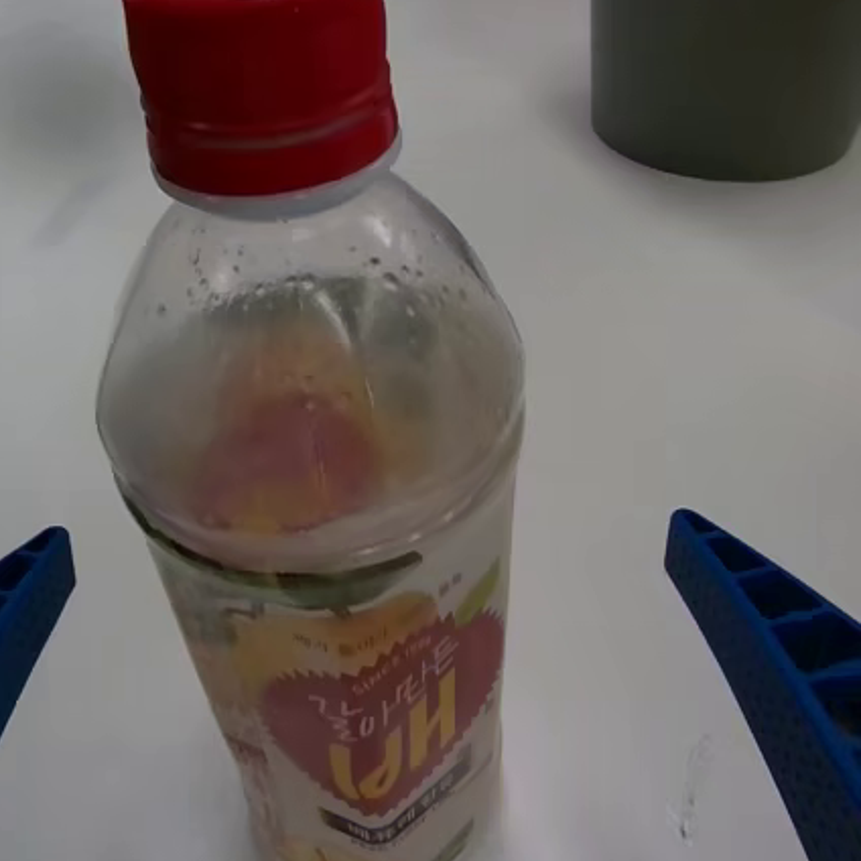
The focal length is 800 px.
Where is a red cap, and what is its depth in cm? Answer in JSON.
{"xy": [277, 59], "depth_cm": 8.3}
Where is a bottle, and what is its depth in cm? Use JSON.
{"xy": [311, 413], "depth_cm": 9.9}
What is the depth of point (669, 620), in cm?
24.0
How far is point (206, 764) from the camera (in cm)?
21.2
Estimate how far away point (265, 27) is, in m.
0.081
